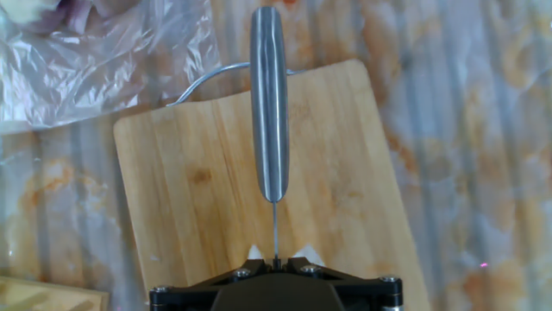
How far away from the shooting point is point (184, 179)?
1.153ft

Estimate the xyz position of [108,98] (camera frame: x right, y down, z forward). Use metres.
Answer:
(-0.161, -0.058, 0.367)

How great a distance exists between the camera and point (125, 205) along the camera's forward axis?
0.370 meters

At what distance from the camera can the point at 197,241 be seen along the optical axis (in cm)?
34.7

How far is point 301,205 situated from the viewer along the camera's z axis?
344 millimetres

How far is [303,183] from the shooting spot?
0.345m

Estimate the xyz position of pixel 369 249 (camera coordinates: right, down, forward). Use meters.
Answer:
(0.078, 0.076, 0.338)

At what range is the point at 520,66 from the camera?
0.357 m

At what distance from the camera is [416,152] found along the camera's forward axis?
0.358 metres

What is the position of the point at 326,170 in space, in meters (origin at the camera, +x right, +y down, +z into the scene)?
(0.042, 0.008, 0.345)

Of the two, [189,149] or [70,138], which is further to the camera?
[70,138]

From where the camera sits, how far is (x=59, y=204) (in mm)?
374

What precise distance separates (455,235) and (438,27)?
192 millimetres

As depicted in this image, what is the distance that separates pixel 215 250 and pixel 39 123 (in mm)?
212

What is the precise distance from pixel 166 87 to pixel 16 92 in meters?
0.148

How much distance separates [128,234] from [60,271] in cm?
7.3

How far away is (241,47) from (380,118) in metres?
0.148

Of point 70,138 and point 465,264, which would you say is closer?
point 465,264

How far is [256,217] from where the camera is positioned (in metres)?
0.345

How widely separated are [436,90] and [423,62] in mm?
28
